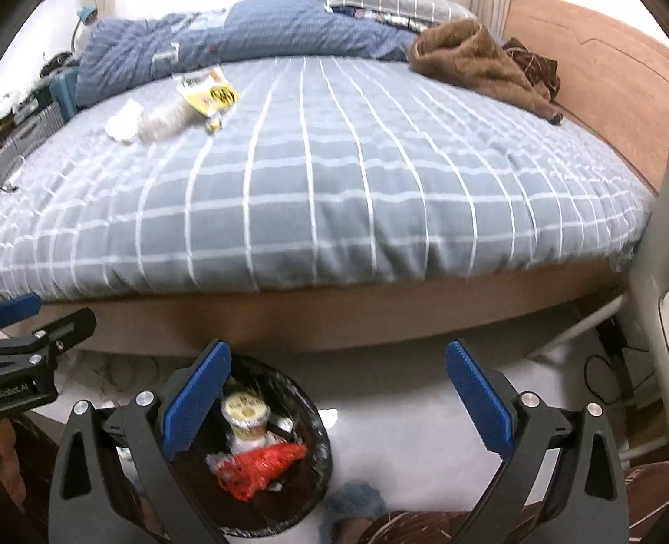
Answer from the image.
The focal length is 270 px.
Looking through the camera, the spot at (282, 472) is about 36.2 centimeters away.
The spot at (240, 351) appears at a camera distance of 35.9 centimeters.
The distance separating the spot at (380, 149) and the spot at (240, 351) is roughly 31.8 centimeters.
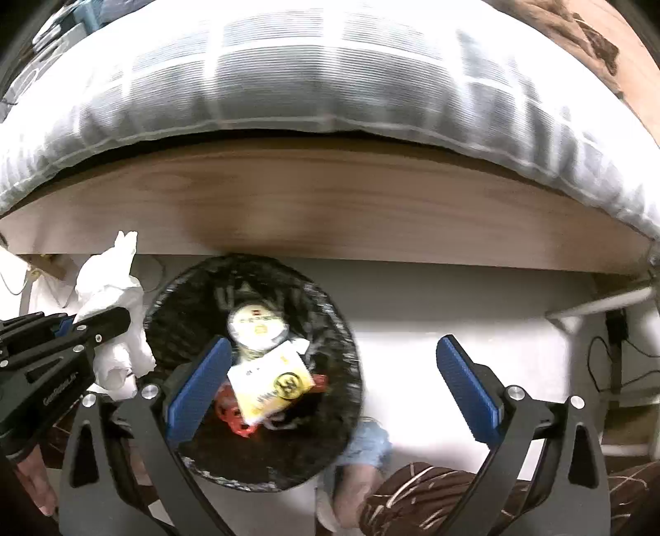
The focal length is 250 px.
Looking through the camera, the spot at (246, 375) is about 30.2 centimeters away.
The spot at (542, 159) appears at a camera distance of 9.9 centimeters.
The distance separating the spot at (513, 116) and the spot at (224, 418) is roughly 47.5 centimeters.
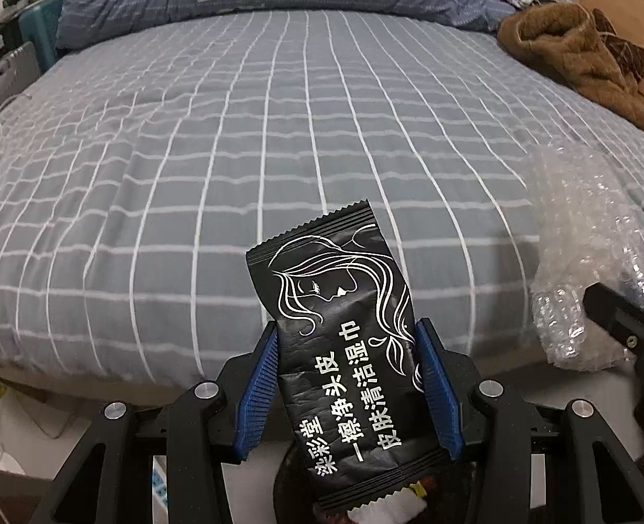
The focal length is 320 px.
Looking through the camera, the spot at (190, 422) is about 6.7 centimeters away.
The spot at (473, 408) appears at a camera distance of 7.0 centimeters.
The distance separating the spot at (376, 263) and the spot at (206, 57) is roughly 54.7 centimeters.
